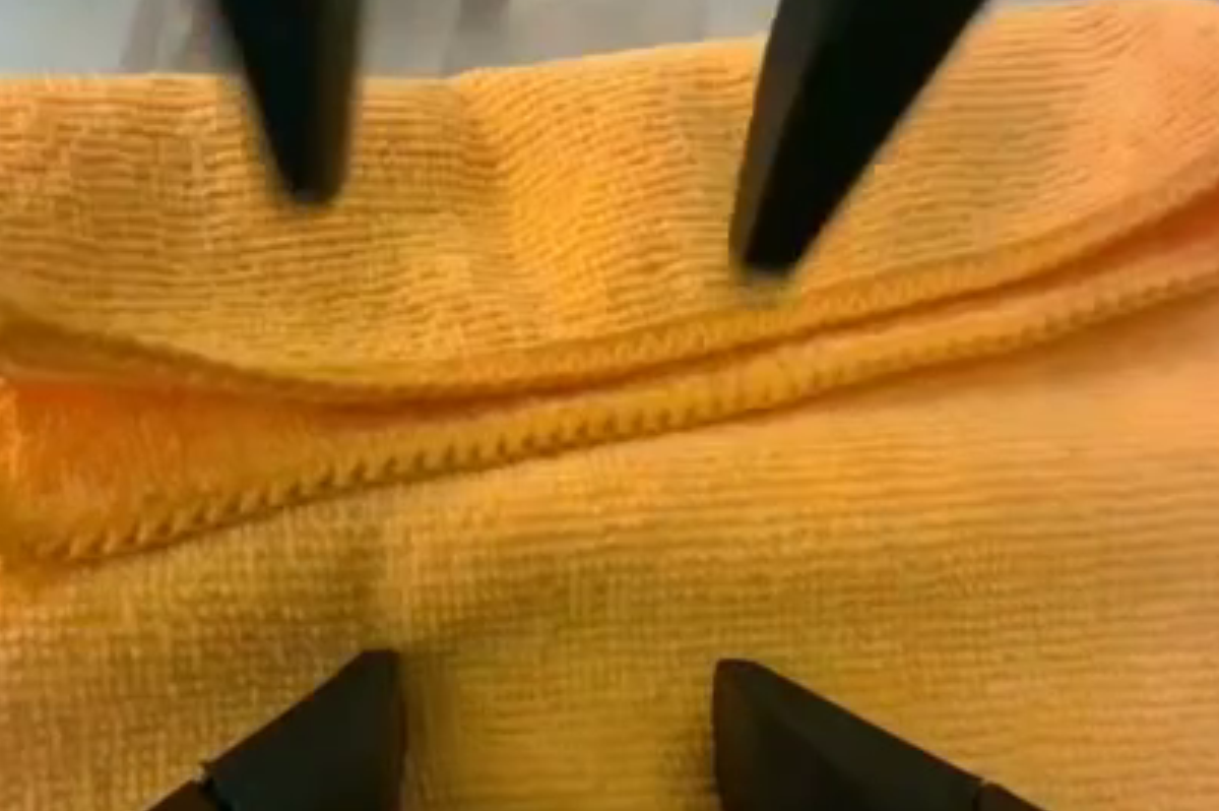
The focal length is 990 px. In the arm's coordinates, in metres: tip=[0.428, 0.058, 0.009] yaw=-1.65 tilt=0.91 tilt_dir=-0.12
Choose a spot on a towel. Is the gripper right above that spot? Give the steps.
Towel: at (998, 474)
Going straight down, the gripper lands at: (559, 700)
Offset right in the image ≈ 0.052 m
Offset up in the image ≈ 0.025 m
Image right, in the arm's axes = (cos(yaw), sin(yaw)) = (cos(-1.65), sin(-1.65)) = (-0.079, -0.997)
Image up, in the arm's axes = (-sin(yaw), cos(yaw)) = (0.997, -0.079)
Move = offset right × image right + offset up × image up = 0.052 × (-0.079, -0.997) + 0.025 × (0.997, -0.079) = (0.021, -0.054) m
Goal = tip + move = (0.428, 0.058) + (0.021, -0.054) = (0.449, 0.004) m
Distance to move = √(0.021² + (-0.054)²) = 0.058 m
Lined up (within 0.02 m)? 0.058 ≥ 0.02, so no
